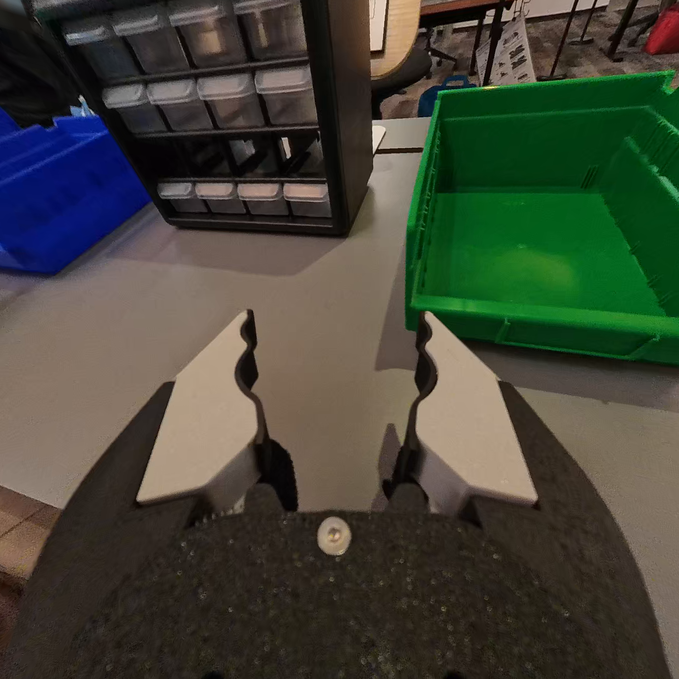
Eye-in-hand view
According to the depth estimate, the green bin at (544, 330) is 0.180 m from the camera.
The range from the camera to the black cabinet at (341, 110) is 0.262 m.
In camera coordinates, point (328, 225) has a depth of 0.332 m.
